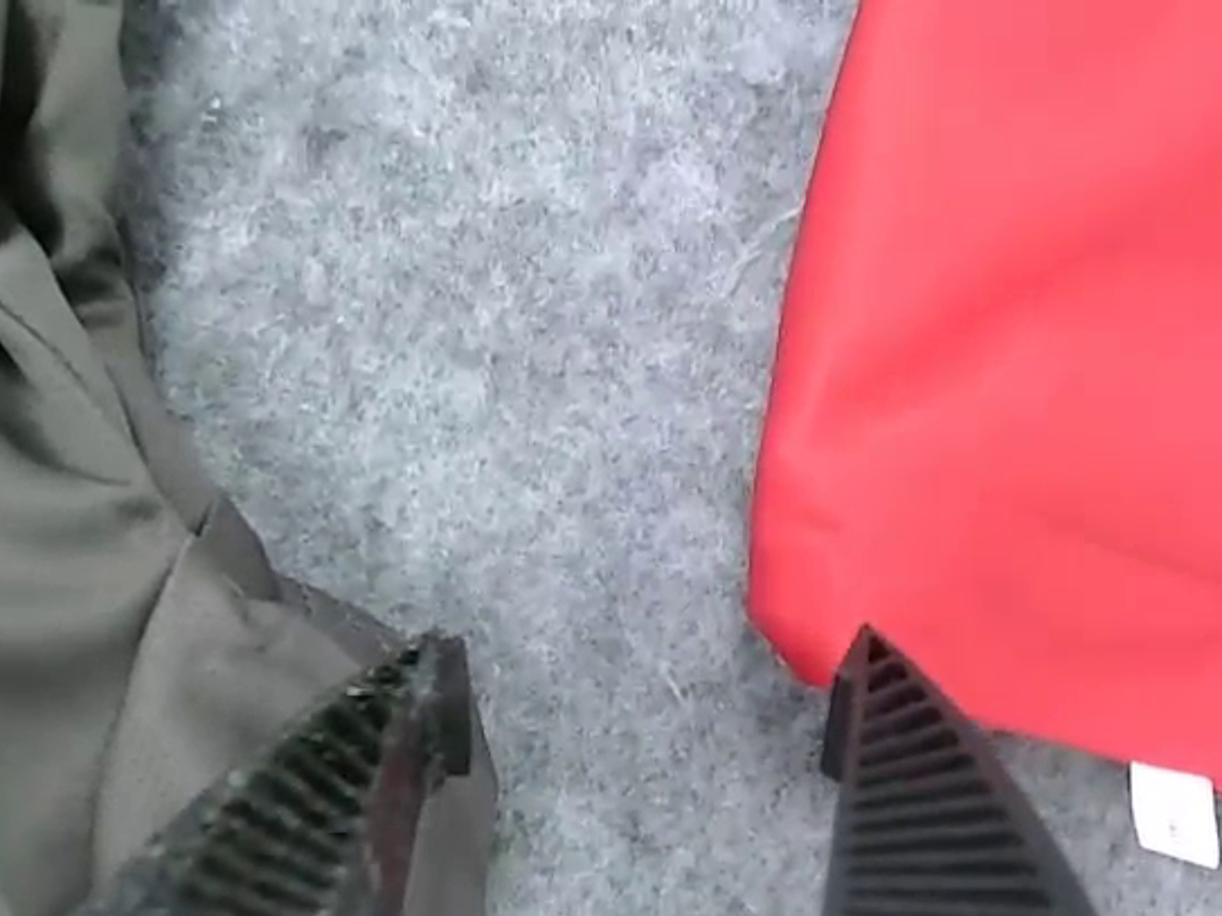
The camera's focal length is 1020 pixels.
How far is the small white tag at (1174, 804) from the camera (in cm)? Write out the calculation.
Physical size: about 1.4 cm
Opposite edges: (1174, 773), (1174, 858)
Size in pixels = 858 - 773 = 85 px
Depth = focal length * physical size / size in pixels = 1020 * 1.4 / 85 = 16.8 cm
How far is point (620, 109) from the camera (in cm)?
18.2
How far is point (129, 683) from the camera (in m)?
0.132
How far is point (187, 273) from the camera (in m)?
0.164
